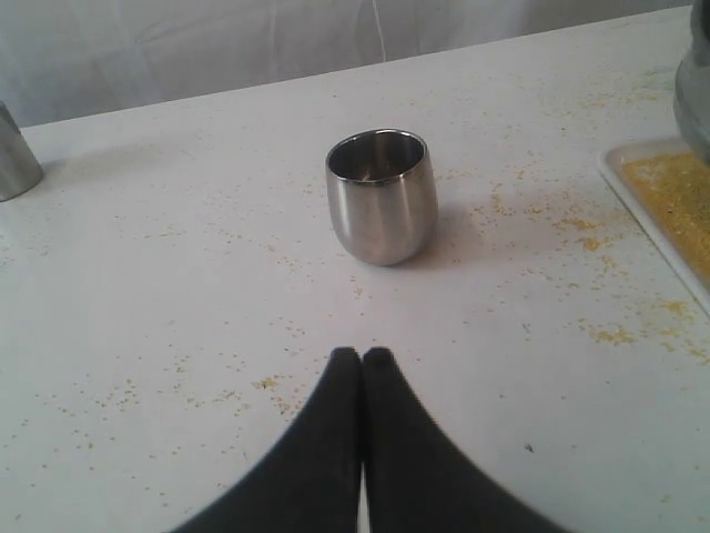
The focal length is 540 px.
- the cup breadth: 69 millimetres
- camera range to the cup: 329 millimetres
